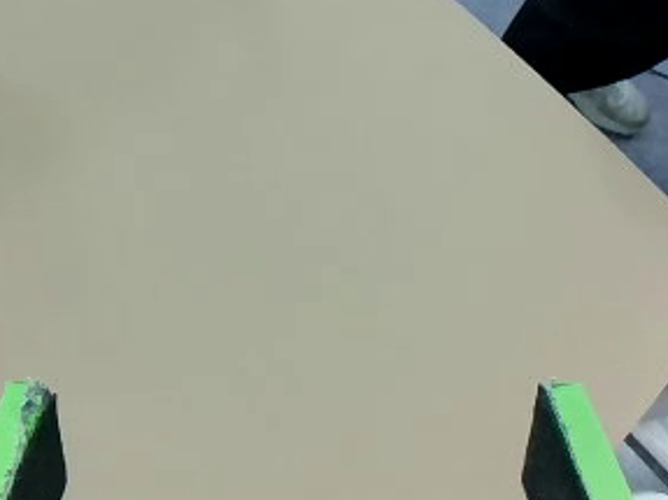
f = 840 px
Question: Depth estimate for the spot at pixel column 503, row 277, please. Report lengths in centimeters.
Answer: 65.6 cm from the camera.

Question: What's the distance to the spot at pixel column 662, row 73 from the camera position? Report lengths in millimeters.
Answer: 1804 mm or so.

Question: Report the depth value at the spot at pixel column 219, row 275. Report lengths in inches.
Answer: The camera is 24.8 in from the spot at pixel column 219, row 275.

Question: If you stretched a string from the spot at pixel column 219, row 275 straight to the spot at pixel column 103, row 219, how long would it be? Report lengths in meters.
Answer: ~0.100 m

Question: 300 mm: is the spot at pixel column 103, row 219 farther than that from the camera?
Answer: Yes

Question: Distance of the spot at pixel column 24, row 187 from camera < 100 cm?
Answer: Yes

